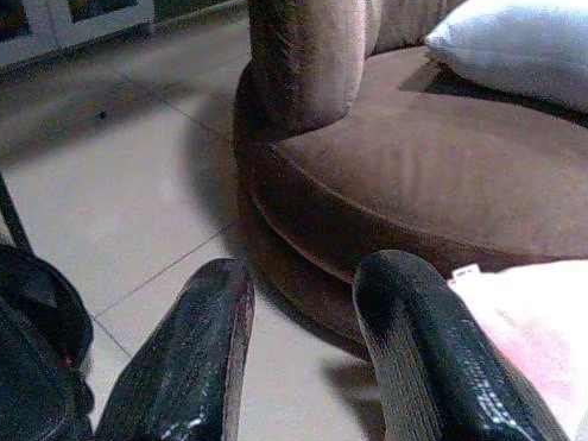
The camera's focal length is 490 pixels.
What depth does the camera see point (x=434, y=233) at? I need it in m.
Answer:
0.607 m
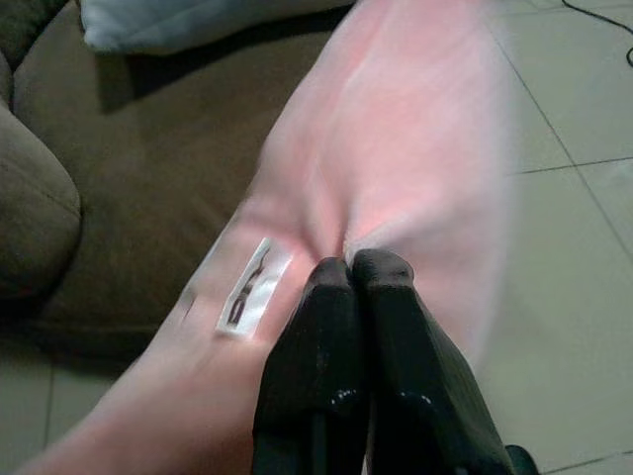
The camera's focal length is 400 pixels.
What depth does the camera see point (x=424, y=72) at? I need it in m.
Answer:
0.153 m
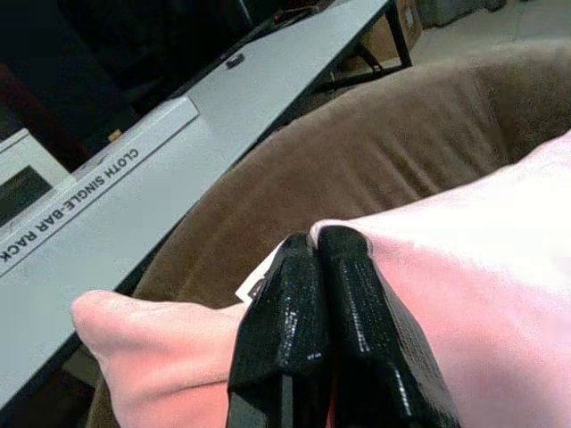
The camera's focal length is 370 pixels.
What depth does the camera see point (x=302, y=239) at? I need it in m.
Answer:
0.093 m
